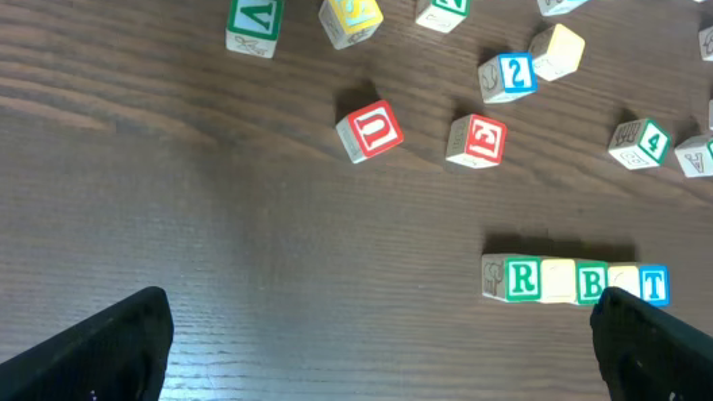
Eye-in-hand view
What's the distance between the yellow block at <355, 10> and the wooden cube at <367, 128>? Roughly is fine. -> It comes to 0.08 m.
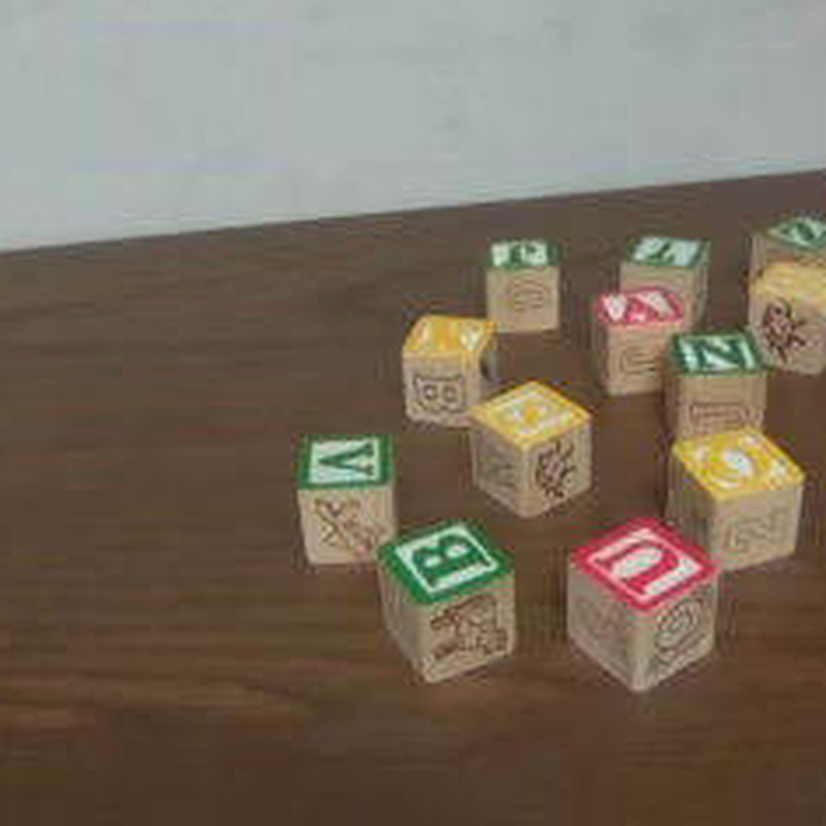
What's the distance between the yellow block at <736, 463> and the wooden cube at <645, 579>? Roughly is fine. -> It comes to 0.06 m.
